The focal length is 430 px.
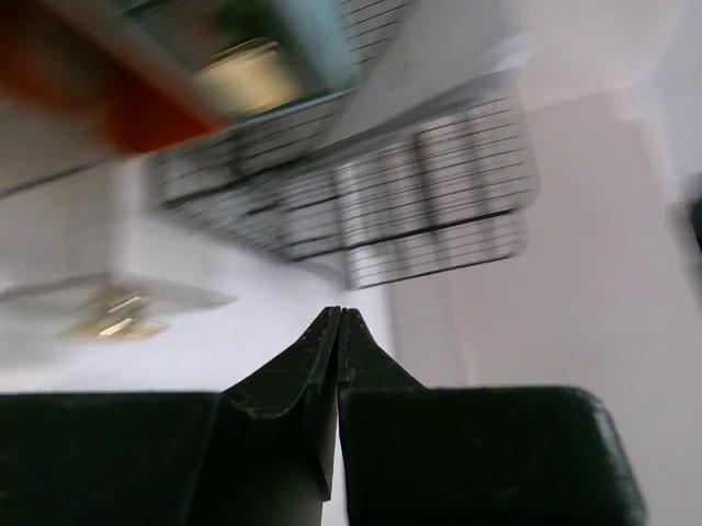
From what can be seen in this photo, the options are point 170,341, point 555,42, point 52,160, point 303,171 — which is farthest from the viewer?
point 555,42

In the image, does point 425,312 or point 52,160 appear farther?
point 425,312

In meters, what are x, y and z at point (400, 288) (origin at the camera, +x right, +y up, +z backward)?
(0.094, -0.040, -0.865)

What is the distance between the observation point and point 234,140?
387 mm

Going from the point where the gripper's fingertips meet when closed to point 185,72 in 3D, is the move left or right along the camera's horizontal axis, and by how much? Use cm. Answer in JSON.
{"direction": "left", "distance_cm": 7.1}

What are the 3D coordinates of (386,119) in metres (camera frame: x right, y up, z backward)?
(0.027, 0.123, -0.353)

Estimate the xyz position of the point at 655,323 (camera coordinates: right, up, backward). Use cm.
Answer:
(50.1, -9.1, -70.6)

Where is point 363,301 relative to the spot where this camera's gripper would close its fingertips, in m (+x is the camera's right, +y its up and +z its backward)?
(0.021, -0.038, -0.558)

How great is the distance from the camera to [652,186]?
0.75 meters

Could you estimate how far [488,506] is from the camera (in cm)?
2.9

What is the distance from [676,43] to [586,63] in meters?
0.14

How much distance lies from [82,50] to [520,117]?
0.82 m

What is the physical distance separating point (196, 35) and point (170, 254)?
0.15 metres

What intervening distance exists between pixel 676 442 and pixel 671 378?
0.317ft

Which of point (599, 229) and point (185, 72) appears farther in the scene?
point (599, 229)

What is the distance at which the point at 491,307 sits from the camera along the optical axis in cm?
79.9

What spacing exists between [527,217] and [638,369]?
1.051 feet

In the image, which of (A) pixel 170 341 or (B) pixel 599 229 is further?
(B) pixel 599 229

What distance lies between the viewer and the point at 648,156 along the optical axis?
0.77m

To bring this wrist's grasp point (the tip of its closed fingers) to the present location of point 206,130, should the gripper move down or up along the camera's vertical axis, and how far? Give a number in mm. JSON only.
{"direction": "up", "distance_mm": 95}

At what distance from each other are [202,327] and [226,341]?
0.03 m

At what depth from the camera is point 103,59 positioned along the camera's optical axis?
0.776ft

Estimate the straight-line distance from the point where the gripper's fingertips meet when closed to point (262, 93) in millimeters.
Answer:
118

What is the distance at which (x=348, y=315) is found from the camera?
13.1 cm

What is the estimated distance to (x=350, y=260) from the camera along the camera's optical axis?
673mm

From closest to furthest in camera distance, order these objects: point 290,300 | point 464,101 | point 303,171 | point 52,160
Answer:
point 52,160
point 464,101
point 303,171
point 290,300

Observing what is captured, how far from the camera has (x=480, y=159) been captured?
866 mm
